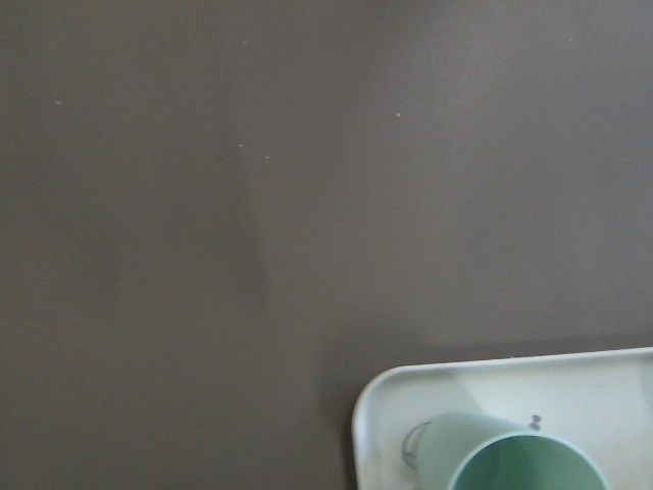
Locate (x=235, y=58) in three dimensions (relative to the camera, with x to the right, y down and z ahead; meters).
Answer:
(-0.057, -0.118, 0.297)

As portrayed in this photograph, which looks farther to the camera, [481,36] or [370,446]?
[481,36]

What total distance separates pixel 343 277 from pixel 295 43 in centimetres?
15.1

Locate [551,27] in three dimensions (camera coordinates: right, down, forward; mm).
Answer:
(150, -147, 315)

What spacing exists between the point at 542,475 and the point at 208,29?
32.5 cm

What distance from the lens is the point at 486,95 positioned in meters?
0.307

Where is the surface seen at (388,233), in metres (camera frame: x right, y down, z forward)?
(0.038, -0.009, 0.294)

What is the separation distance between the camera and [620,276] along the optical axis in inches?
11.92

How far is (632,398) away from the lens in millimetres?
294

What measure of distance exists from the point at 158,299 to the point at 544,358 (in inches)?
9.21

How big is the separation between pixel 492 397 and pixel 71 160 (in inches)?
11.42

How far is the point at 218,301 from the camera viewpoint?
0.923 feet

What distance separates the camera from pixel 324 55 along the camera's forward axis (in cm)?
30.1

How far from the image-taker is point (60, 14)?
0.291 m

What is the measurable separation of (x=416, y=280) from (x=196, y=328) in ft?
0.444

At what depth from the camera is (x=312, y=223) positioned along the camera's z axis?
291 millimetres

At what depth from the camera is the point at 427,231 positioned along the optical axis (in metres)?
0.296

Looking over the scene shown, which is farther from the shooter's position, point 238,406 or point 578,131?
point 578,131

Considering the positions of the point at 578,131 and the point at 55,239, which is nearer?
the point at 55,239

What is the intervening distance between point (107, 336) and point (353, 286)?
0.481 ft

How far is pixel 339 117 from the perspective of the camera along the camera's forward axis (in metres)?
0.298
